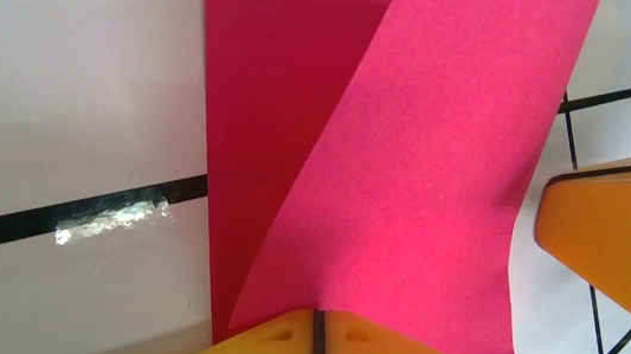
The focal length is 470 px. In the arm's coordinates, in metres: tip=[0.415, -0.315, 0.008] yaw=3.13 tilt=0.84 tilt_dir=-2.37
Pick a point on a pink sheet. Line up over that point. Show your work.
Pink sheet: pixel (367, 197)
Going straight down, the gripper lands at: (305, 330)
Offset right in the picture ~ 0.011 m
Offset up in the picture ~ 0.027 m
Picture right, in the arm's axes = (cos(yaw), sin(yaw)) = (cos(3.13), sin(3.13)) = (-1.000, 0.012)
Picture up, in the arm's axes = (-sin(yaw), cos(yaw)) = (-0.012, -1.000)
Move = offset right * picture right + offset up * picture up = 0.011 * (-1.000, 0.012) + 0.027 * (-0.012, -1.000) = (-0.011, -0.027) m
New position = tip + move = (0.415, -0.315) + (-0.011, -0.027) = (0.404, -0.342) m
Distance to move = sqrt((-0.011)**2 + (-0.027)**2) = 0.029 m
Lined up to begin with (within 0.02 m)? 0.029 >= 0.02, so no
